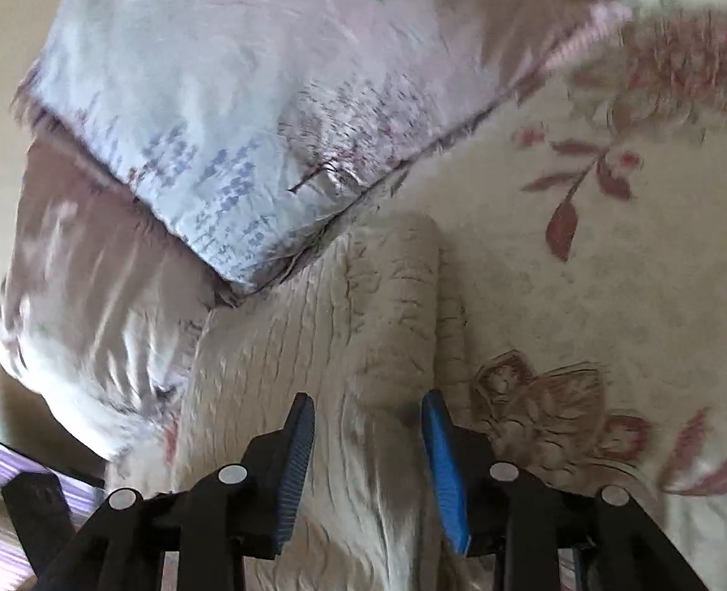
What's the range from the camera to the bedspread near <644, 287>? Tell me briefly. The bedspread near <644, 287> has a depth from the camera of 129 mm.
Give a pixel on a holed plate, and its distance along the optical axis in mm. This image doesn't seem to have a holed plate in it.
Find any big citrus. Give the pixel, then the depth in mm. No big citrus in view, so I can't say.
